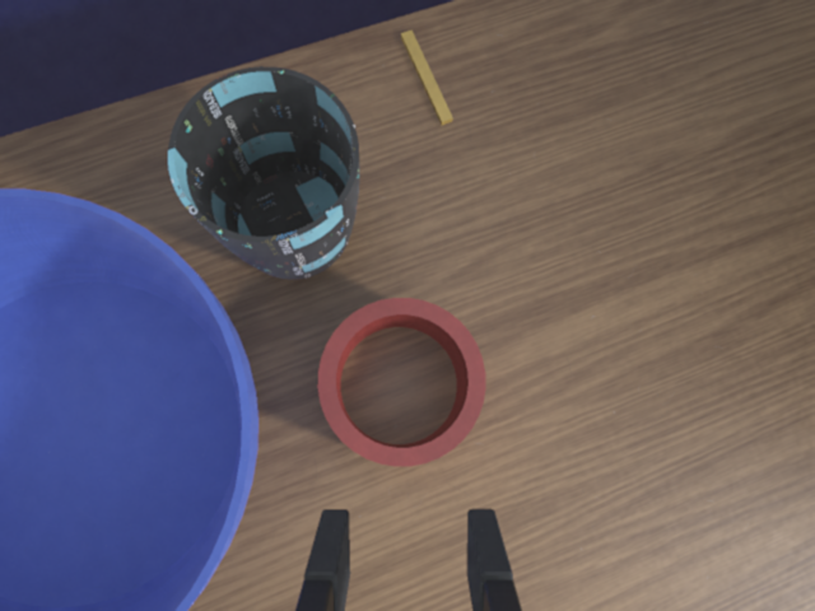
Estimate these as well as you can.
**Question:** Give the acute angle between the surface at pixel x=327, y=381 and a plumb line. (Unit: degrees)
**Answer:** Approx. 90°

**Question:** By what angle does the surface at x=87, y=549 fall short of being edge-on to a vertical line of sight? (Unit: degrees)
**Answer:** Approx. 90°

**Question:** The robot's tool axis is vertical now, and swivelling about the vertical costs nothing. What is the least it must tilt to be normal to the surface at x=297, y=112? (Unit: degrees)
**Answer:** Approx. 87°

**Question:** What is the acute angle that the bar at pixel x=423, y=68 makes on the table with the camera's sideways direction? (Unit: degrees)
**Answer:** Approx. 67°

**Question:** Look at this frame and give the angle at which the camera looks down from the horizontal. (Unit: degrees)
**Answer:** Approx. 79°

